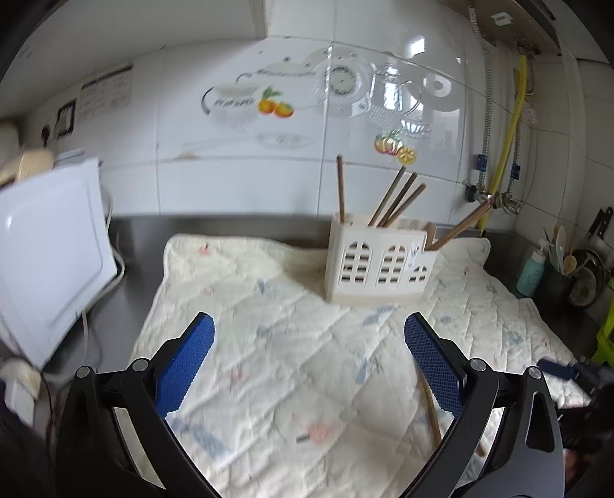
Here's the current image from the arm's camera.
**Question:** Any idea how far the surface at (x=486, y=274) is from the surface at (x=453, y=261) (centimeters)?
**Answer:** 13.7 cm.

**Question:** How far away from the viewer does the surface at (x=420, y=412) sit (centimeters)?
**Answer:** 20.1 cm.

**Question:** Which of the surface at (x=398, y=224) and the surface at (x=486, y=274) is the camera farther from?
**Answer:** The surface at (x=486, y=274).

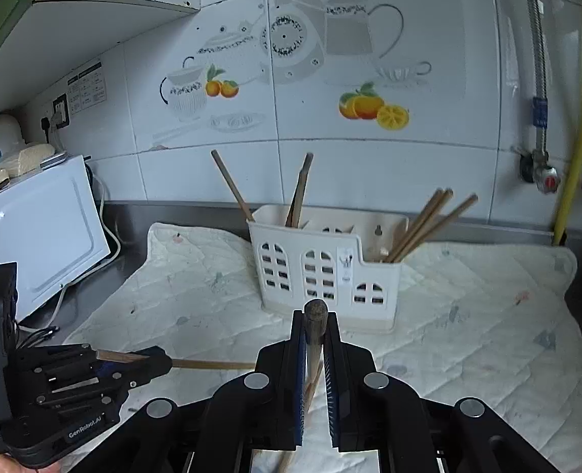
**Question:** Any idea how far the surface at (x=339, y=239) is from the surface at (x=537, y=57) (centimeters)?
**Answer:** 35.3 cm.

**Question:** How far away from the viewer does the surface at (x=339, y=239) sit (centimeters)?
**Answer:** 34.4 cm.

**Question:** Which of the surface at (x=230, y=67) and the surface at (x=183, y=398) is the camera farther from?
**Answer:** The surface at (x=230, y=67).

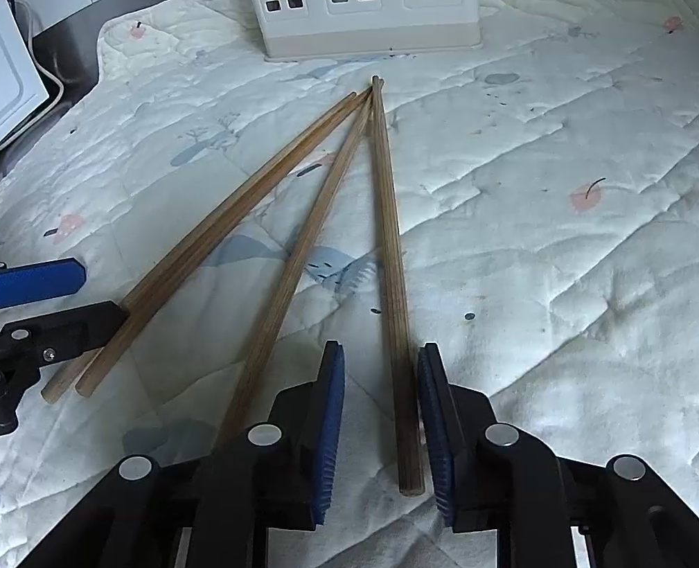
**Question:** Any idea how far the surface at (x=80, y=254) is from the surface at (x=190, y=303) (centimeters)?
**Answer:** 10.1 cm.

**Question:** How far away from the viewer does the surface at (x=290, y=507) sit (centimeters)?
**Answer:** 7.0 cm.

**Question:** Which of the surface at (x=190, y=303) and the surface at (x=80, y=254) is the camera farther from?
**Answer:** The surface at (x=80, y=254).

